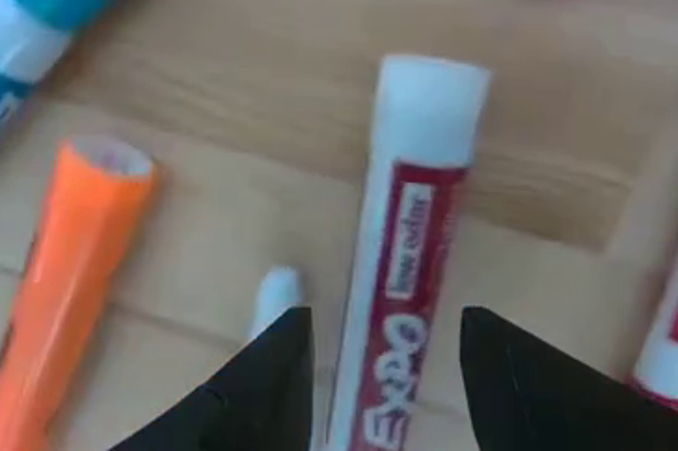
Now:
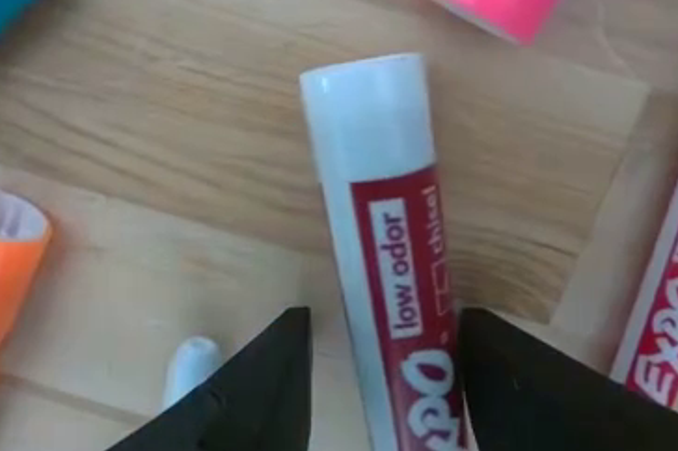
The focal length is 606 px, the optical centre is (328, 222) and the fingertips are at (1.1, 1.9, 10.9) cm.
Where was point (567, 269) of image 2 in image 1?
[621, 201]
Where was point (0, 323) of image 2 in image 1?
[112, 257]
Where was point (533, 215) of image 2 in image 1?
[590, 152]
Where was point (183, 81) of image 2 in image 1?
[269, 36]
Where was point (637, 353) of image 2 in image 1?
out of view
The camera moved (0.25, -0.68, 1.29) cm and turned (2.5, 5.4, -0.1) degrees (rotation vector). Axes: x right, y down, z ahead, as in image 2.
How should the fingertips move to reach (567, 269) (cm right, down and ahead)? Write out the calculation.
Same point in image 1: (621, 201)
Lens distortion: small
With the camera's turn undone = (621, 201) rotated by (-2.5, -5.4, 0.1) degrees = (553, 228)
Disparity in y = 228 − 269 = -41 px
Pixels from centre = 228 − 222 = 6 px
Depth = (focal length × move down − pixels from centre × move ahead) ÷ disparity = (606 × (-0.68) − 6 × 1.29) ÷ (-41) = (-412.08 − 7.74) ÷ (-41) = -419.82 ÷ (-41) = 10.2 cm
Right of the camera = (x − centre x) × depth ÷ focal length = (567 − 328) × 10.2 ÷ 606 = 4.0 cm
Down from the camera = (y − centre y) × depth ÷ focal length = (269 − 222) × 10.2 ÷ 606 = 0.8 cm
From the fingertips = (right, down, depth) − fingertips = (4.0, 0.8, 10.2) − (1.1, 1.9, 10.9) = (2.9, -1.1, -0.7) cm
Between the fingers? maybe
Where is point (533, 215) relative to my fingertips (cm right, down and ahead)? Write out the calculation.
Same point in image 1: (590, 152)
Lens distortion: small
With the camera's turn undone = (590, 152) rotated by (-2.5, -5.4, 0.1) degrees = (524, 181)
Disparity in y = 181 − 215 = -34 px
Pixels from centre = 181 − 222 = -41 px
Depth = (focal length × move down − pixels from centre × move ahead) ÷ disparity = (606 × (-0.68) − (-41) × 1.29) ÷ (-34) = (-412.08 − (-52.89)) ÷ (-34) = -359.19 ÷ (-34) = 10.6 cm
Right of the camera = (x − centre x) × depth ÷ focal length = (533 − 328) × 10.6 ÷ 606 = 3.6 cm
Down from the camera = (y − centre y) × depth ÷ focal length = (215 − 222) × 10.6 ÷ 606 = -0.1 cm
From the fingertips = (right, down, depth) − fingertips = (3.6, -0.1, 10.6) − (1.1, 1.9, 10.9) = (2.5, -2.0, -0.3) cm
Between the fingers? no
